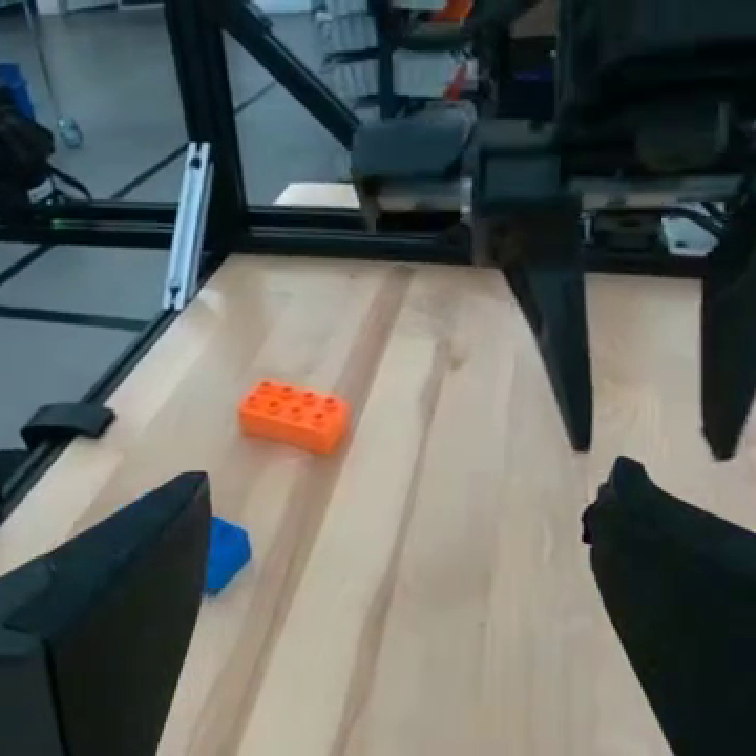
Suppose another picture is butted against this photo's left edge. Is the blue brick at (229,542) nearer that shared border than the opposite edge?
Yes
Which side of the photo, bottom or top, should a crop start from so that the orange brick at (295,416) disappears before the blue brick at (229,542)?
Top
If the gripper and the blue brick at (229,542) were listed in the camera's left-to-right order, would the blue brick at (229,542) come last?
No
